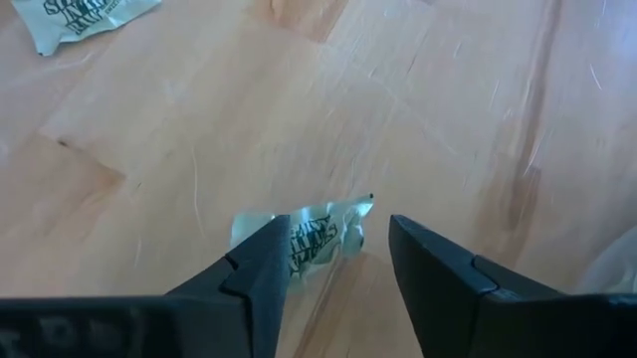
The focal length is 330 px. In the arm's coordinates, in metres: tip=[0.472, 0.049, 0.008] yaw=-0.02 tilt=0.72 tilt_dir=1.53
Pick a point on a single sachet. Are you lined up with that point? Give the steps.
Single sachet: at (318, 231)
Going straight down, the gripper lands at: (344, 239)
Gap right in the image ~ -0.010 m
Gap up in the image ~ 0.003 m
Image right, in the arm's axes = (cos(yaw), sin(yaw)) = (cos(-0.02), sin(-0.02)) = (1.000, -0.020)
Image up, in the arm's axes = (-sin(yaw), cos(yaw)) = (0.020, 1.000)
Move = gap right * image right + gap up * image up = -0.010 * (1.000, -0.020) + 0.003 * (0.020, 1.000) = (-0.010, 0.003) m
Target = tip + move = (0.472, 0.049) + (-0.010, 0.003) = (0.462, 0.052) m
Length of the move = sqrt((-0.010)**2 + 0.003**2) = 0.010 m
Lined up (within 0.02 m)? 0.010 < 0.02, so yes
